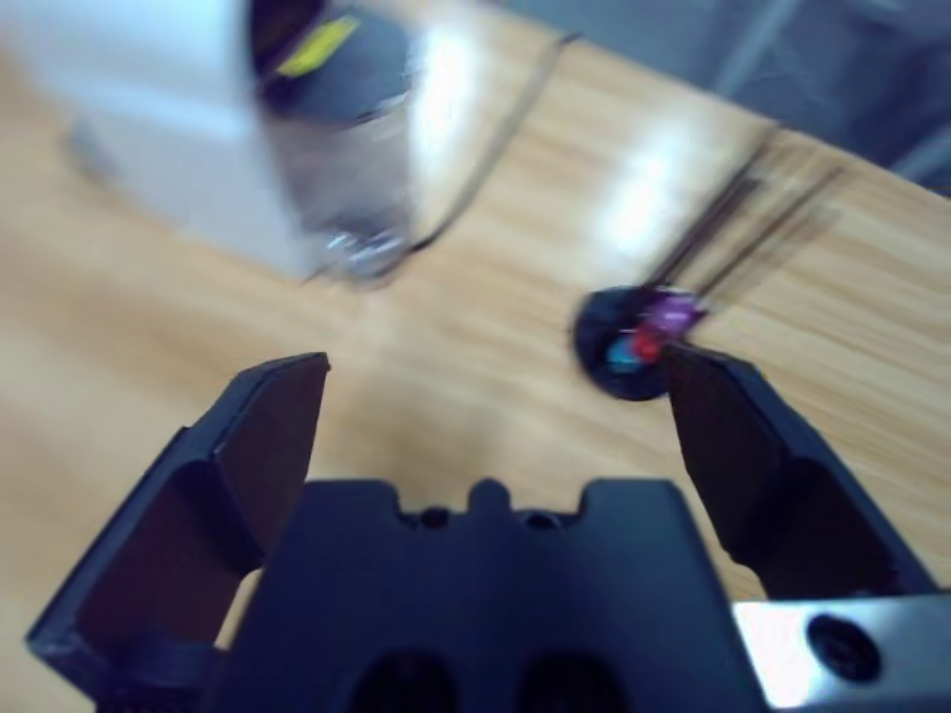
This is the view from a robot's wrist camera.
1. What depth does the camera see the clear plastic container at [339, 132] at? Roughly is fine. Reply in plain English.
I'd say 24 cm.
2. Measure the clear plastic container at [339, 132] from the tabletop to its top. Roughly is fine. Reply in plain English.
I'd say 17 cm.
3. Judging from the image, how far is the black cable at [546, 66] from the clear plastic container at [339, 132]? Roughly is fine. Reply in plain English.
39 cm or so.
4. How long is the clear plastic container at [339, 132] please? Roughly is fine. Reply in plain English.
Maybe 16 cm.
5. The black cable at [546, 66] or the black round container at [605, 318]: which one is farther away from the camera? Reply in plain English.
Farther: the black cable
